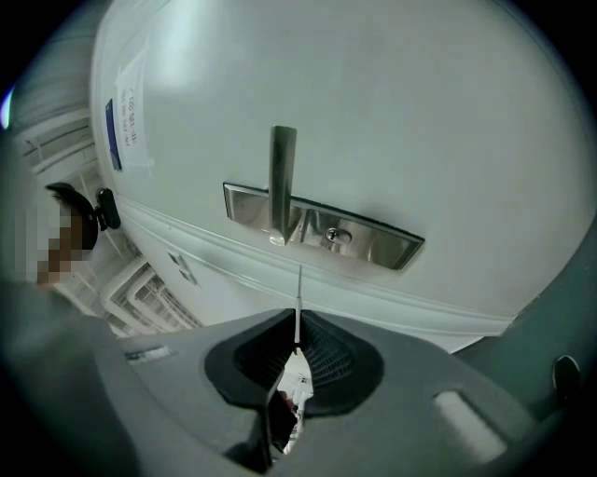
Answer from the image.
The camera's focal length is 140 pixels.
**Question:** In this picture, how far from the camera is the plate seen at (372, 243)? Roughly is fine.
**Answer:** ~19 cm

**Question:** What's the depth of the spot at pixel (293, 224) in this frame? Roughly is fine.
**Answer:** ~20 cm

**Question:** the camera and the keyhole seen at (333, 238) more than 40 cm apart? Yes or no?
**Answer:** no

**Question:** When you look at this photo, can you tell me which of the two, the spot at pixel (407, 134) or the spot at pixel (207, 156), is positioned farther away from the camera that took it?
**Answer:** the spot at pixel (207, 156)

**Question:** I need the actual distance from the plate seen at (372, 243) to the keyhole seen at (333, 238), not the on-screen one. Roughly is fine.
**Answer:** ~6 cm

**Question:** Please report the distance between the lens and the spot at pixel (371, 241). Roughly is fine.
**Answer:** ~19 cm

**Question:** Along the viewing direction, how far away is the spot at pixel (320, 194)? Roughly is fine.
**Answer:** ~18 cm

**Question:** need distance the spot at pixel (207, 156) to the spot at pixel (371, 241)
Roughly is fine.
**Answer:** ~28 cm

